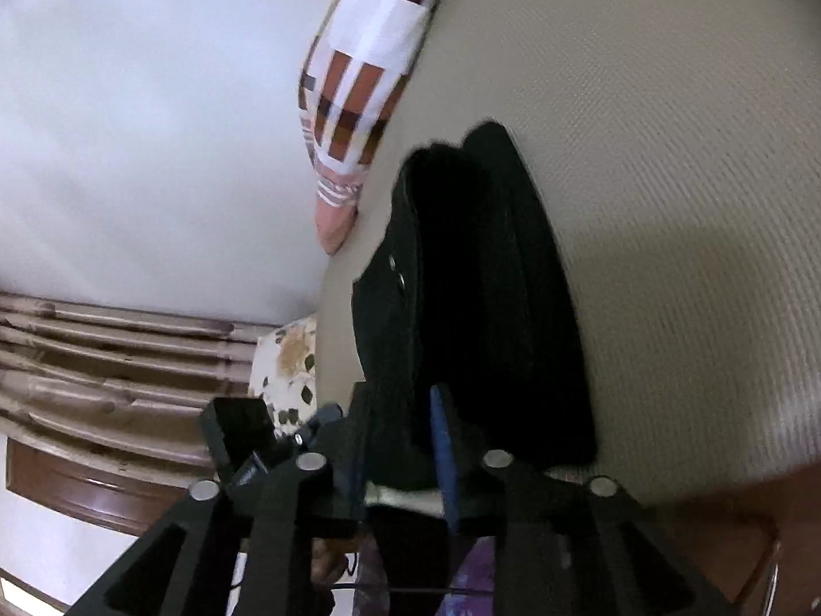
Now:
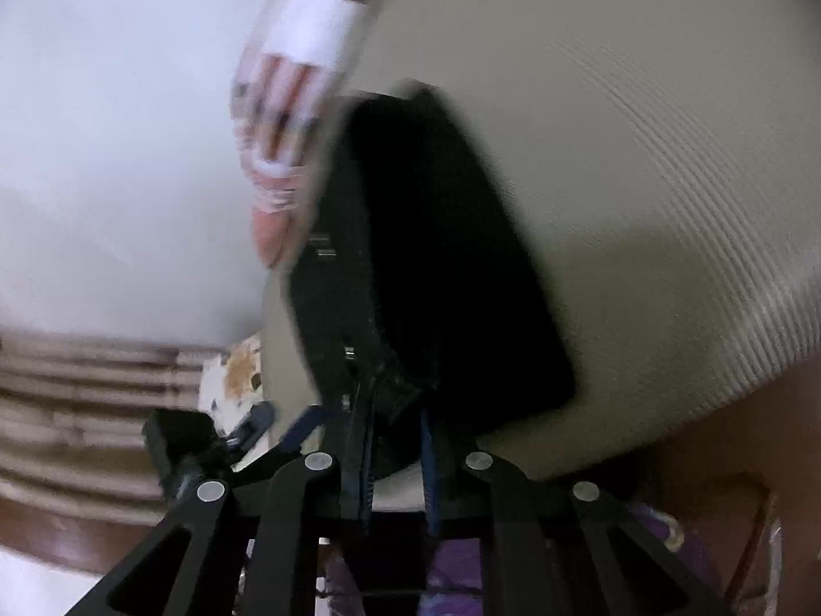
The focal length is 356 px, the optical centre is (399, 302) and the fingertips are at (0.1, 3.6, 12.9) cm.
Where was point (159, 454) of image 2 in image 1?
[215, 439]
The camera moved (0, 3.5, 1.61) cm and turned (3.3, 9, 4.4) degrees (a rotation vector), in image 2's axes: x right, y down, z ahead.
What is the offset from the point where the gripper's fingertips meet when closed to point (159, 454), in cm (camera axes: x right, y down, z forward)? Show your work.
Match in image 1: (215, 439)
Lens distortion: too large to triangulate
Depth by eye ≈ 24.5 cm
Right of the camera ≈ -21.6 cm
Down from the camera ≈ 13.6 cm
Offset = (right, down, depth) - fingertips = (-21.6, 13.6, 24.5) - (0.1, 3.6, 12.9) = (-21.7, 10.0, 11.6) cm
Would the fingertips close on that exact spot? no
